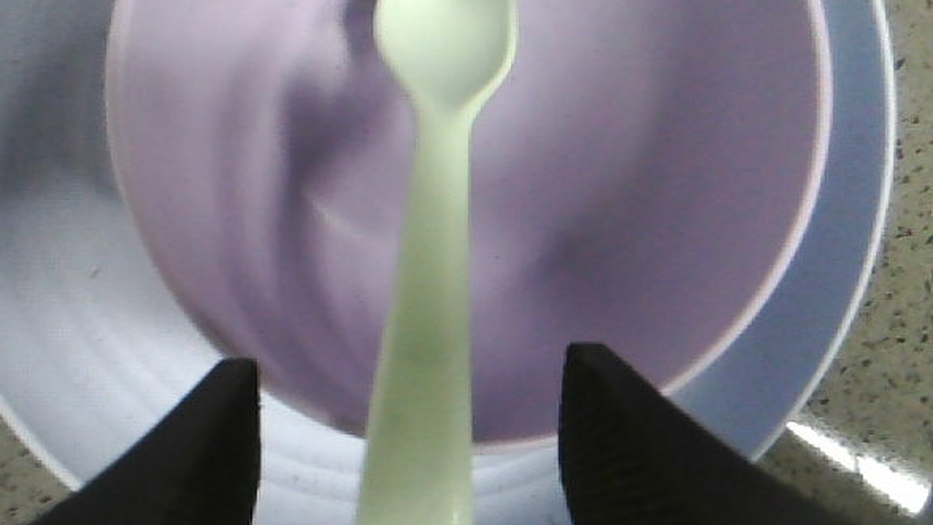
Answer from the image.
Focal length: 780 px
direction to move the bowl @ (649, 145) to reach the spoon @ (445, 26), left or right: left
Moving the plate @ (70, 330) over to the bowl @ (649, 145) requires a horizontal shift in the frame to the right.
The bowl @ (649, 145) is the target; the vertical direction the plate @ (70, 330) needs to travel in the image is up.
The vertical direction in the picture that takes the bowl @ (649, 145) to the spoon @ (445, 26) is up.
